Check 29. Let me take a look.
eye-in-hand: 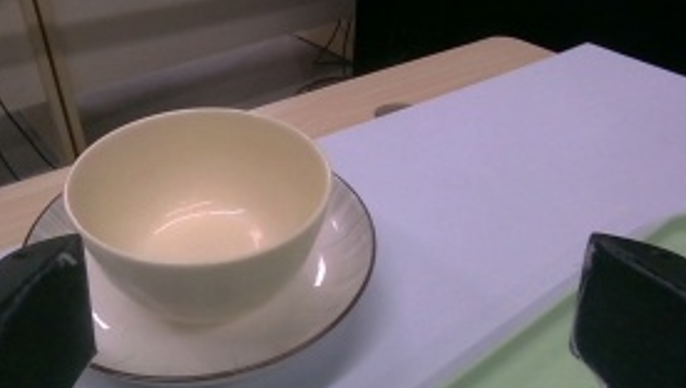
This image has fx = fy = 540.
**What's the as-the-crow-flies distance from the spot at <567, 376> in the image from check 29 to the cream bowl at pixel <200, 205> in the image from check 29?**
20.7 centimetres

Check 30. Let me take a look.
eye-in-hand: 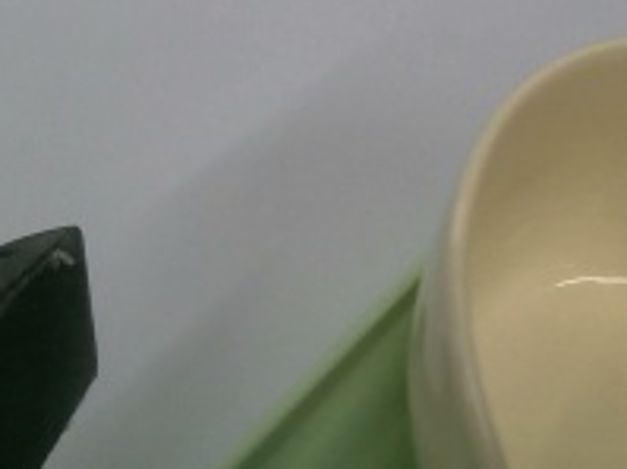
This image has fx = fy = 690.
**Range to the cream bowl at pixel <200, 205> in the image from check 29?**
30.6 centimetres

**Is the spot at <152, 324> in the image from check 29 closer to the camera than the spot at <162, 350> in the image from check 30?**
no

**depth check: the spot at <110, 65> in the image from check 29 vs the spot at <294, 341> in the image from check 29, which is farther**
the spot at <110, 65> in the image from check 29

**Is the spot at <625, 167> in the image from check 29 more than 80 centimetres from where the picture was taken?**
no

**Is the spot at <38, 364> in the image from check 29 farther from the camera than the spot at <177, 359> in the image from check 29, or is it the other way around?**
the spot at <177, 359> in the image from check 29

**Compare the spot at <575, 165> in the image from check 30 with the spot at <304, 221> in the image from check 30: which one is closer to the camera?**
the spot at <575, 165> in the image from check 30

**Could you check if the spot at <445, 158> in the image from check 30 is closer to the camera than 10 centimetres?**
no

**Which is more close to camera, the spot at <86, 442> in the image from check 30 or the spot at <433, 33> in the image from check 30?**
the spot at <86, 442> in the image from check 30

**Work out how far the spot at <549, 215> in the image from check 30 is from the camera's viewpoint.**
14.7 centimetres

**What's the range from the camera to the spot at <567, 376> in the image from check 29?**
25.5 centimetres

